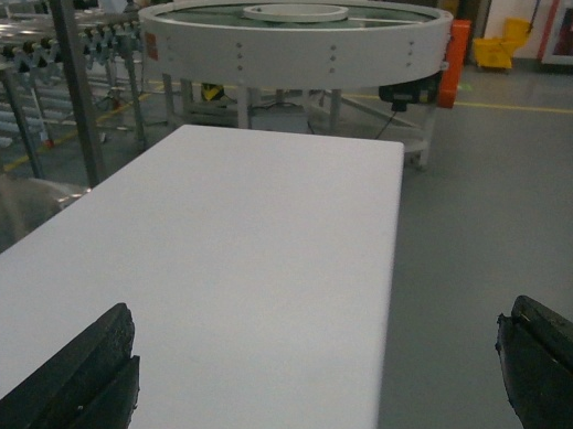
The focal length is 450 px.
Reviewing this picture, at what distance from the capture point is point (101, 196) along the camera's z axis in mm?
716

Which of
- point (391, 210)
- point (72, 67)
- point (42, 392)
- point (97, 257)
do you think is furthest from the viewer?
point (72, 67)

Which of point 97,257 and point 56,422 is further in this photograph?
point 97,257

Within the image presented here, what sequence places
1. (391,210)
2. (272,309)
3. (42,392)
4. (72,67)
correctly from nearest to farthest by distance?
(42,392) < (272,309) < (391,210) < (72,67)

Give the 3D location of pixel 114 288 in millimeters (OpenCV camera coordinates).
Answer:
(-198, 86, 510)

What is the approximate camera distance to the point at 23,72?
177.0 centimetres

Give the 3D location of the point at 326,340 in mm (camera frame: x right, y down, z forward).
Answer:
(39, 125, 438)

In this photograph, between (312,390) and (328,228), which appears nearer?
(312,390)

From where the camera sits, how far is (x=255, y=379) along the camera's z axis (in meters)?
0.393

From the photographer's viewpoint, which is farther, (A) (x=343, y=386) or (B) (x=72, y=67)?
(B) (x=72, y=67)

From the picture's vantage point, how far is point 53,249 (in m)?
0.579

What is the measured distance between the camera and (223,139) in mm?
936

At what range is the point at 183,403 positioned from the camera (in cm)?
37.1

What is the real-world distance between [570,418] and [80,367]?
0.287 ft

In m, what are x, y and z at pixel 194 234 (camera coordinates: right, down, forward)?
(-0.127, 0.028, 0.616)

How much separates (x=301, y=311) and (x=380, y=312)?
8.3 centimetres

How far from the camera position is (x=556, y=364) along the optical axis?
0.270ft

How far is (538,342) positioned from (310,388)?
12.77 inches

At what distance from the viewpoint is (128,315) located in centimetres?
9.7

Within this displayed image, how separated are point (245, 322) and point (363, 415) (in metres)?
0.154

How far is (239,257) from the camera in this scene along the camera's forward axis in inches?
22.33

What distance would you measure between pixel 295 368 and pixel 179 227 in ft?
0.993

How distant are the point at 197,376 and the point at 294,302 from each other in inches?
5.40
